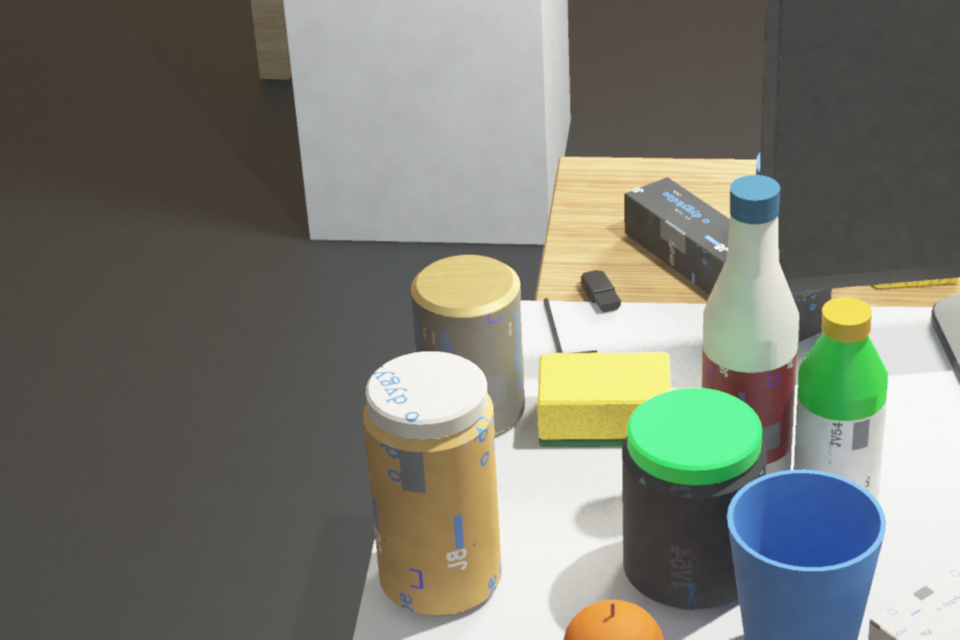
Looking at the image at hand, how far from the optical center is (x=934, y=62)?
1.300 m

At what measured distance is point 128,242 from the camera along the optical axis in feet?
9.571

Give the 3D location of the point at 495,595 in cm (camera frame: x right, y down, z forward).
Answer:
(1.0, 17.3, 127.8)

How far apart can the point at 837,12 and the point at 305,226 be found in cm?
172.3

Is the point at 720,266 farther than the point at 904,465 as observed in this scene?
Yes

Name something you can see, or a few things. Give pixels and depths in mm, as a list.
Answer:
- hex key (555, 331): 1508 mm
- plug (600, 290): 1538 mm

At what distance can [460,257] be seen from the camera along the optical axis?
1.401 meters

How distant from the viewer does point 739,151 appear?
3.047 m

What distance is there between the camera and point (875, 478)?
1293 millimetres

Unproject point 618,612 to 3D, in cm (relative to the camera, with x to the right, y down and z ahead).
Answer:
(8.0, 17.0, 117.8)

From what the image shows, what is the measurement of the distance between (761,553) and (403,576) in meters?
0.219

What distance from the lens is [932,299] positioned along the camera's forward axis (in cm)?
152.8

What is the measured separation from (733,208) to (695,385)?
9.94 inches

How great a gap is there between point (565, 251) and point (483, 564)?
0.418 m

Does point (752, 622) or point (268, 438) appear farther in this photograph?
point (268, 438)

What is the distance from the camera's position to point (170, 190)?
3034mm

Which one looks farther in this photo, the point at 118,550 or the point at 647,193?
the point at 118,550

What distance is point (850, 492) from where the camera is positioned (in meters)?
1.186
